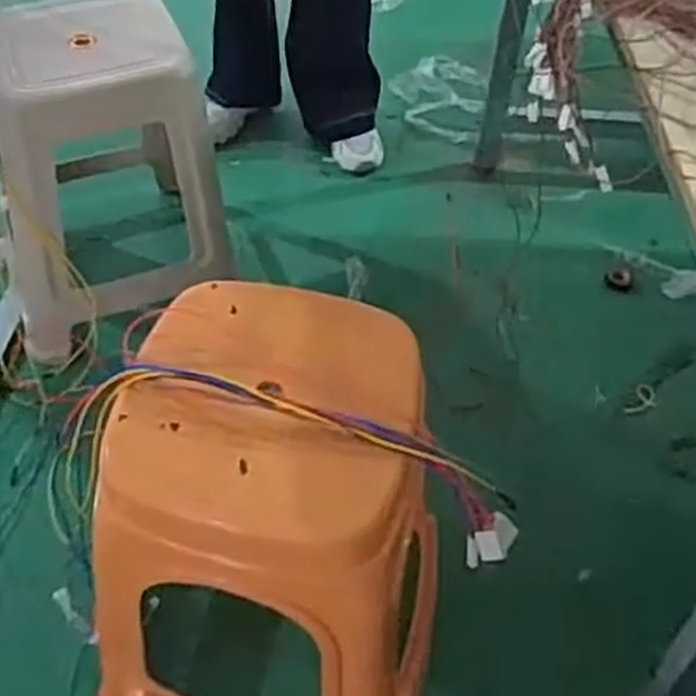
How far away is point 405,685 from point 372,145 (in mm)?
1014

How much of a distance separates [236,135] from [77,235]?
400 mm

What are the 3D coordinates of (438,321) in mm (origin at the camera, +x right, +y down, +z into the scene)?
(149, -53, 1525)

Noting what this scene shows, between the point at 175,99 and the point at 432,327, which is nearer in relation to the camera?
the point at 175,99

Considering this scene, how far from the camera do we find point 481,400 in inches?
51.71

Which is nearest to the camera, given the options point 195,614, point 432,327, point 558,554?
point 195,614

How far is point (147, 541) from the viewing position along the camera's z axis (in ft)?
2.749

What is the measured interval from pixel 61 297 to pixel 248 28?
0.691 m

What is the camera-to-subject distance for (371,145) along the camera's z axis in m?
1.716

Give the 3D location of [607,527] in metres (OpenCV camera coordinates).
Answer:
(0.350, 0.230, 1.306)

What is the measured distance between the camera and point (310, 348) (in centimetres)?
86.5

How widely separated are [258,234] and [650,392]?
675mm

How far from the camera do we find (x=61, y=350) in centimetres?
134.1

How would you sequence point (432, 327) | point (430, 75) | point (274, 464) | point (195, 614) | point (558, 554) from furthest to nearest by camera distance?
point (430, 75), point (432, 327), point (558, 554), point (195, 614), point (274, 464)

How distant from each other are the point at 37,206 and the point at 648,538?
949mm

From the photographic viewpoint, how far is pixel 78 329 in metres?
1.335

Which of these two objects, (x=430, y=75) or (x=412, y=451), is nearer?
(x=412, y=451)

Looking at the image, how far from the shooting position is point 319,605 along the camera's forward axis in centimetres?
85.6

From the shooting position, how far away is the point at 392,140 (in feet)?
5.785

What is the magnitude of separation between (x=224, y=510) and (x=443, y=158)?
3.538 ft

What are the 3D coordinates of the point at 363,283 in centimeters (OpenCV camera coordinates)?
(2.5, -11.5, 151.6)

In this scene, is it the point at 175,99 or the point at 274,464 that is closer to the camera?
the point at 274,464

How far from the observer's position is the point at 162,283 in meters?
1.344
